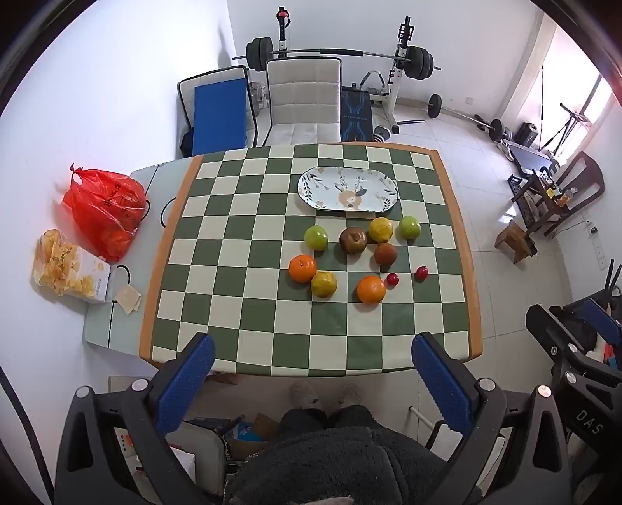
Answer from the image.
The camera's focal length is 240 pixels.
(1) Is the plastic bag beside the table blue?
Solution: No, it's red.
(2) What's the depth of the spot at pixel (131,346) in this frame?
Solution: 18.9 inches
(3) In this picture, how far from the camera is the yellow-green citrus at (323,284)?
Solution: 19.5 inches
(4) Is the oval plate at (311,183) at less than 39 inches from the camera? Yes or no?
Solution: Yes
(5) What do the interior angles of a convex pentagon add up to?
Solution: 540 degrees
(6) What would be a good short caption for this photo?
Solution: Assorted fruit and a decorated plate sit on a checkered table in a room with exercise equipment.
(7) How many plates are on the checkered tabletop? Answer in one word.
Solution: One
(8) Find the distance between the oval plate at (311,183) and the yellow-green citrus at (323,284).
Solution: 12.3 inches
